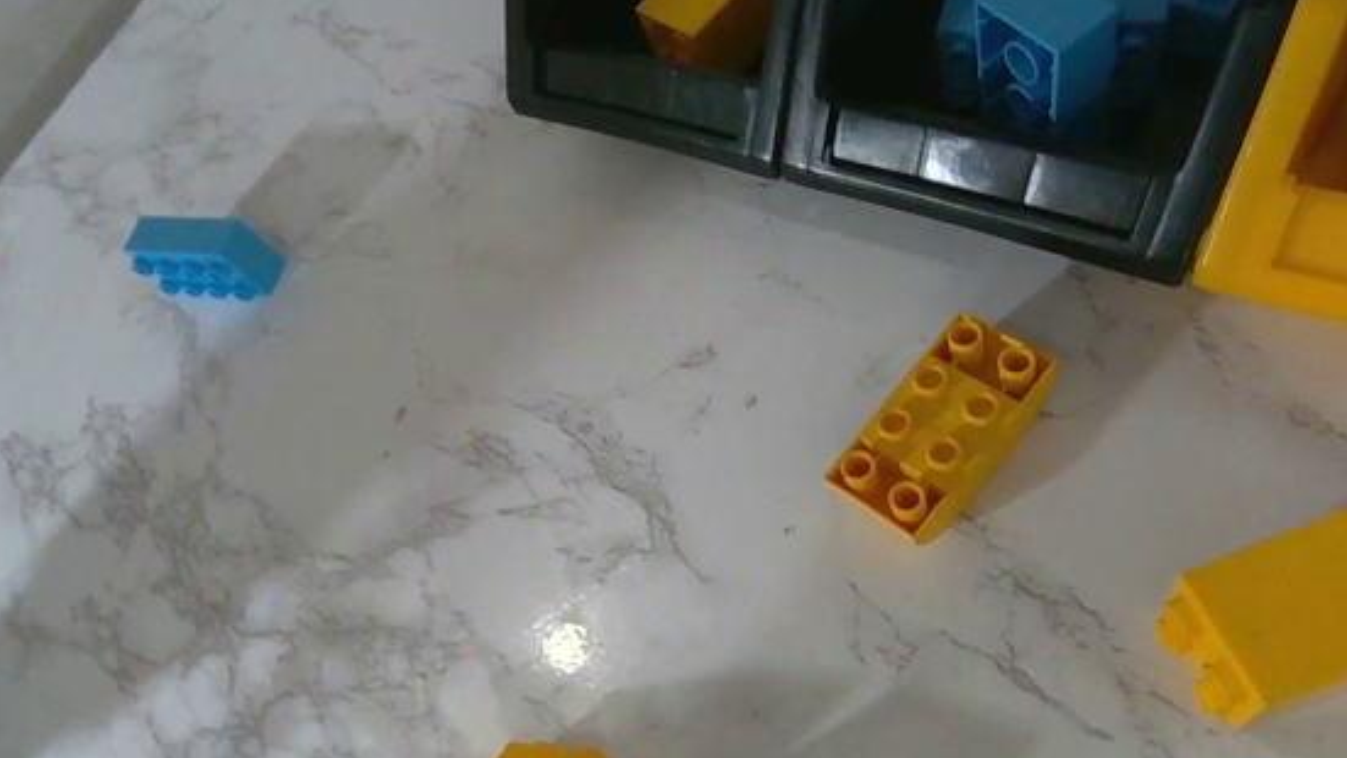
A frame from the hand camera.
Query: Which side of the light blue lego near 196,255, left or right in the camera view, faces away from the yellow lego near 966,402?
Result: left
Query: Shove the light blue lego near 196,255 toward the yellow lego near 966,402: does it go right or left in this picture?
Result: right
Query: If the camera focused exactly on the yellow lego near 966,402, would the light blue lego near 196,255 be blurred because it lies in front of the focus or behind the focus?
Result: behind the focus
Query: If depth is the z coordinate along the optical axis, pointing away from the lens, is the depth of the yellow lego near 966,402 higher than that of the light blue lego near 196,255?
Result: no
